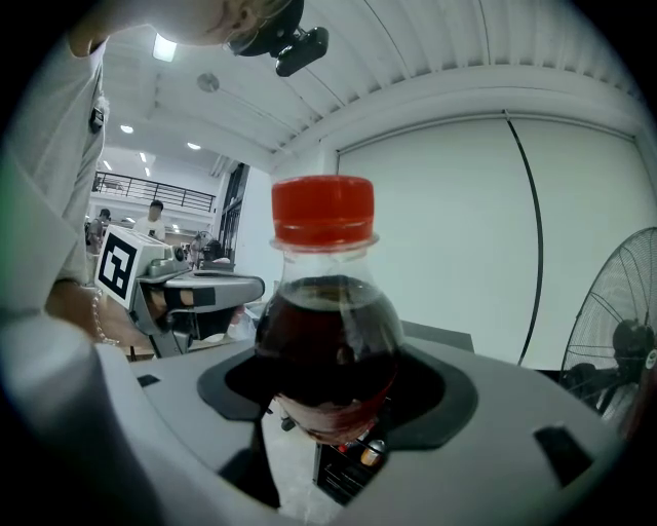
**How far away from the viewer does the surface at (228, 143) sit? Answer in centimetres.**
158

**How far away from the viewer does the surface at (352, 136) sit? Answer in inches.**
52

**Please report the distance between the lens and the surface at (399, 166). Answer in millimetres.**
1140

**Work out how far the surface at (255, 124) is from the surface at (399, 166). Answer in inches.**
70

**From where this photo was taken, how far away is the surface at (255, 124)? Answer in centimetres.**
144

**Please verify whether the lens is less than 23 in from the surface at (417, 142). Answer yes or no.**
no

